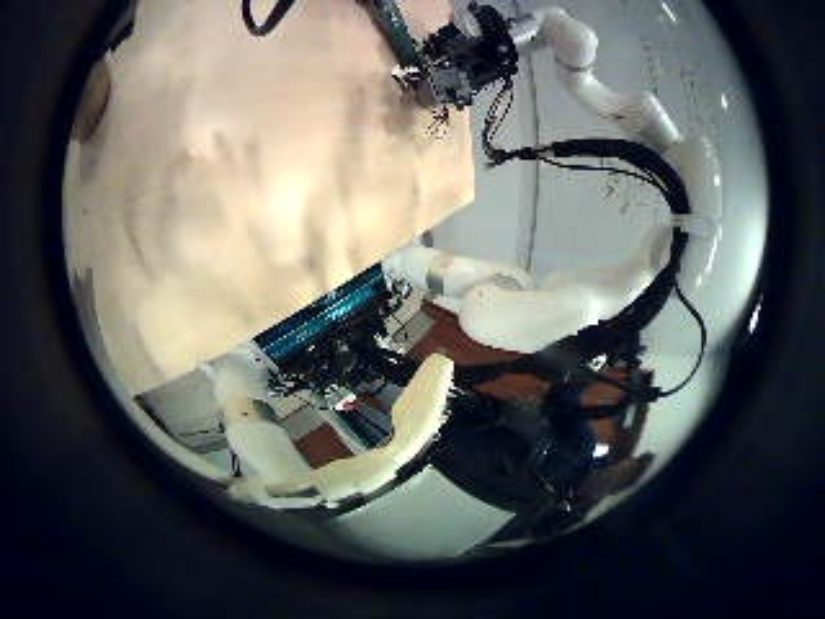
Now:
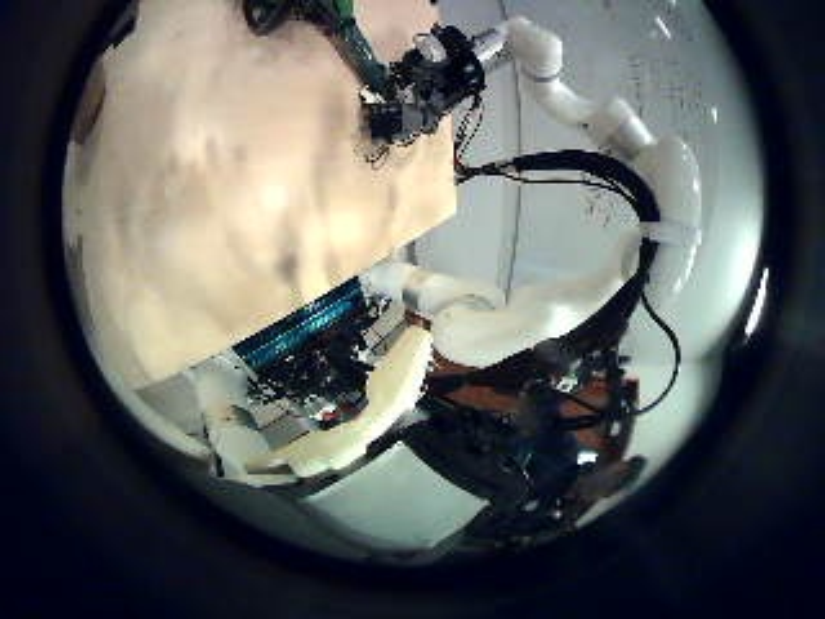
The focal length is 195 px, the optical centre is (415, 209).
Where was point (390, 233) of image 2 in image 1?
[412, 218]
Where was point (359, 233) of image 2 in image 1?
[382, 219]
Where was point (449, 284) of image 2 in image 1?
[474, 267]
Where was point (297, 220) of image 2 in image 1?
[317, 208]
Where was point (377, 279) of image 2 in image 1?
[400, 265]
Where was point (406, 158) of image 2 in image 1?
[430, 141]
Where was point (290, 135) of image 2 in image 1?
[307, 118]
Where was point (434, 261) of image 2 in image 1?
[452, 244]
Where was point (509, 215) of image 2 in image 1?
[528, 200]
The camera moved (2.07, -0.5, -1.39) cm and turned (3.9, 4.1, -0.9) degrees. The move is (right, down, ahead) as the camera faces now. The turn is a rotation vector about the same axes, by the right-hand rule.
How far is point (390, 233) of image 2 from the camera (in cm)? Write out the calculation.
Same point in image 1: (412, 218)
Lens distortion: small
Corrected for the turn = (412, 218) rotated by (-3.9, -4.1, 0.9) degrees = (398, 231)
Parallax in x = 398 - 390 = 8 px, too small to triangulate
Depth by eye: about 46.4 cm
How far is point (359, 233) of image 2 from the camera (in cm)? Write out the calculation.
Same point in image 1: (382, 219)
Lens distortion: small
Corrected for the turn = (382, 219) rotated by (-3.9, -4.1, 0.9) degrees = (367, 232)
Parallax in x = 367 - 359 = 8 px, too small to triangulate
Depth by eye: about 39.0 cm
